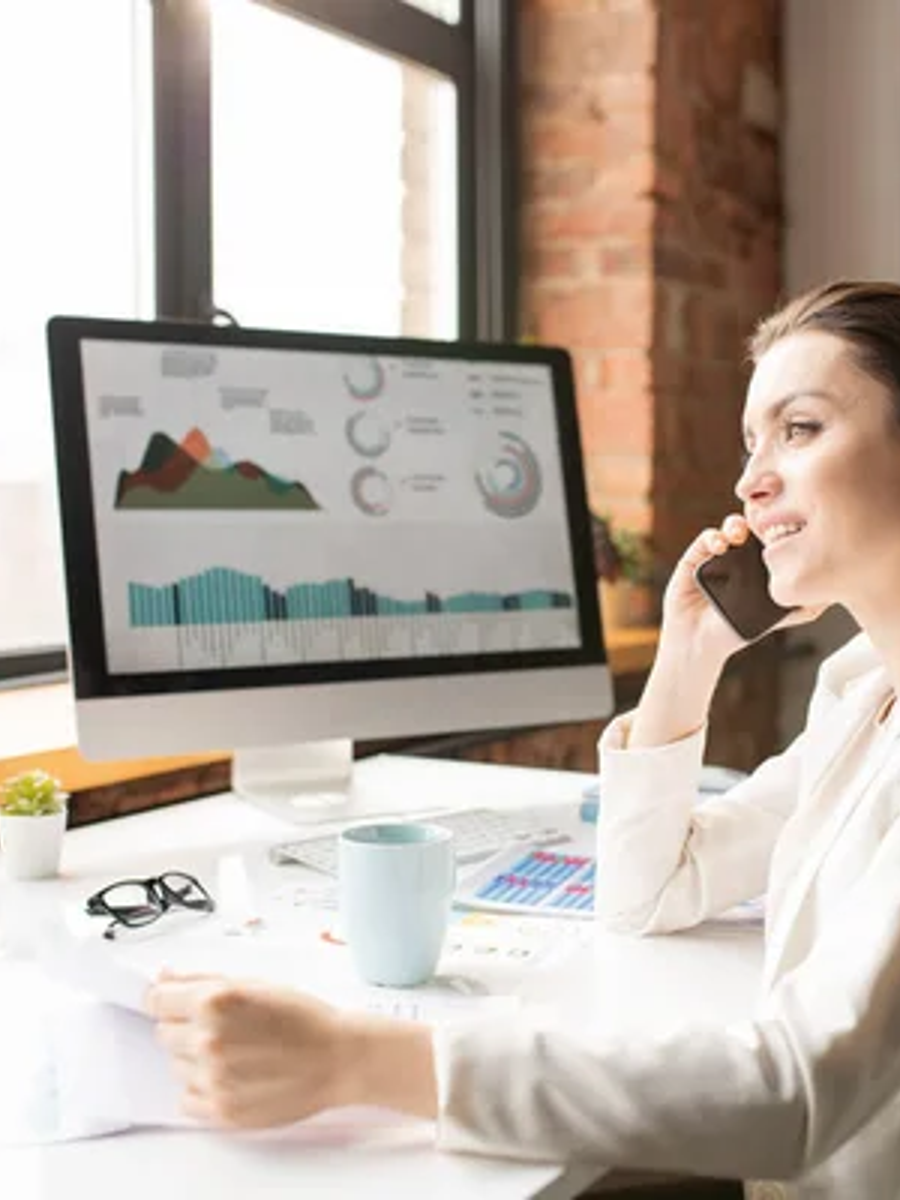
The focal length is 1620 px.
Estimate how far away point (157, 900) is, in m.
1.392
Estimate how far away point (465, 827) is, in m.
1.690
